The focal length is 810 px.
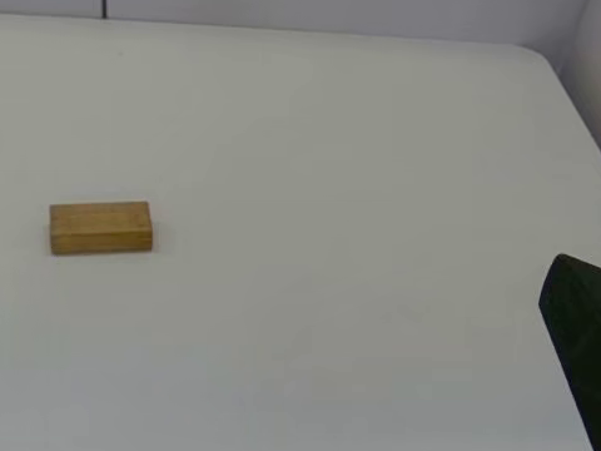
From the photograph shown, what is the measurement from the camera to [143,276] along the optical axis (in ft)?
1.418

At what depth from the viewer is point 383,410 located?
0.381 m

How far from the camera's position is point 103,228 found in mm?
441

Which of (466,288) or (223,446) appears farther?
(466,288)

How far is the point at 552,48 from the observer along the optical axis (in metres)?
0.724

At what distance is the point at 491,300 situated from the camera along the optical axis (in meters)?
0.455

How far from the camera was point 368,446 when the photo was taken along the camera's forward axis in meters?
0.363

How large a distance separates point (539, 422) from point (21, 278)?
0.267 m

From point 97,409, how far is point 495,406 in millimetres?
186

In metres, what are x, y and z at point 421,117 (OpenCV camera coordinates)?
(0.080, -0.074, 0.601)

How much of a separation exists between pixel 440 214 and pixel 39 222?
23.8 cm

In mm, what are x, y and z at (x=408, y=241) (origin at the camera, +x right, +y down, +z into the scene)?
(60, 10, 486)

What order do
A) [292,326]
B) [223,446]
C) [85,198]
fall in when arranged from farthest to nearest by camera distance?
[85,198]
[292,326]
[223,446]

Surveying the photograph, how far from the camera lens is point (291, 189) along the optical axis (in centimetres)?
51.3

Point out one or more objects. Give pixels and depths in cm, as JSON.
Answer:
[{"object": "flat slab", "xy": [99, 228], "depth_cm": 44.0}]

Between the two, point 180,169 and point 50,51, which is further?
point 50,51

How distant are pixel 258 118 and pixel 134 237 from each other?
0.545 ft

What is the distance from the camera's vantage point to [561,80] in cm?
73.3
